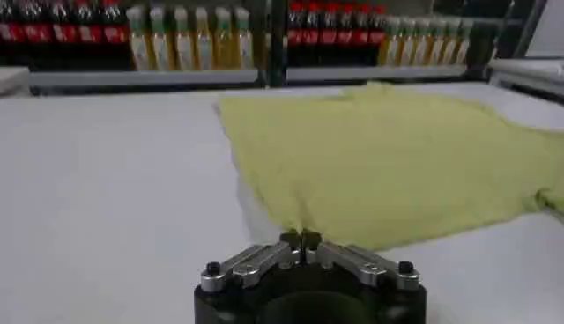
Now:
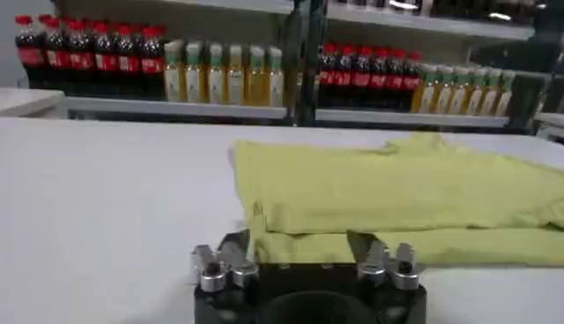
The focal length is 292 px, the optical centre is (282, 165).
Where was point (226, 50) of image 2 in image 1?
[192, 14]
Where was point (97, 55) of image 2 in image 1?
[55, 27]
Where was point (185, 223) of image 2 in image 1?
[180, 176]
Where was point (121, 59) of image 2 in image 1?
[81, 29]
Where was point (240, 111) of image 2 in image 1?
[211, 76]
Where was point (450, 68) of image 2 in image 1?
[413, 20]
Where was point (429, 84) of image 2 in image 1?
[394, 38]
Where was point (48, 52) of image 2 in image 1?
[1, 26]
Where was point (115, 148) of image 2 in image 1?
[101, 120]
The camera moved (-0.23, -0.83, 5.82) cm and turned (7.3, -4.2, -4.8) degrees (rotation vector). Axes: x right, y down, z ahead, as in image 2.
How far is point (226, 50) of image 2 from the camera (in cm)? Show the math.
Match in image 1: (192, 14)
Lens distortion: small
Without the rotation = (192, 14) rotated by (-7.3, 4.2, 4.8) degrees = (230, 55)
Parallax in y = 55 - 50 = 5 px, too small to triangulate
Depth: about 103.7 cm
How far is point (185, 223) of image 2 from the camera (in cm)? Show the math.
Match in image 1: (180, 176)
Lens distortion: small
Without the rotation = (180, 176) rotated by (-7.3, 4.2, 4.8) degrees = (200, 205)
Parallax in y = 205 - 223 = -18 px
Pixels from centre = 205 - 165 = 40 px
Depth = (focal length * move down - pixels from centre * move ahead) / parallax = (292 * (-0.83) - 40 * 5.82) / (-18) = (-242.36 - 232.8) / (-18) = -475.16 / (-18) = 26.4 cm
